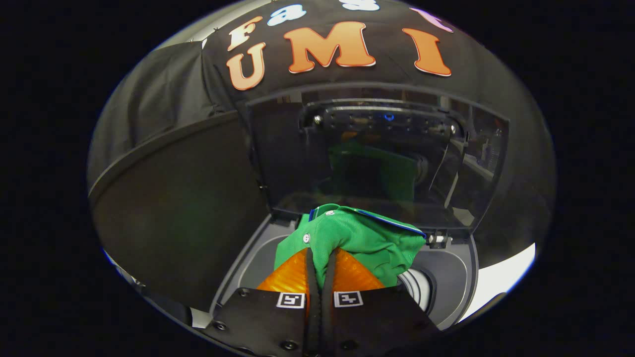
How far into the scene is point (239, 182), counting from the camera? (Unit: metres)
0.307

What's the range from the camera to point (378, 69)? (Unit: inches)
17.6

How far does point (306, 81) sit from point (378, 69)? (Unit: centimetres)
31.9

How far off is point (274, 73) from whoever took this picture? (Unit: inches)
23.2

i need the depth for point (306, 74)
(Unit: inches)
21.7

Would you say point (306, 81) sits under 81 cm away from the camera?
yes

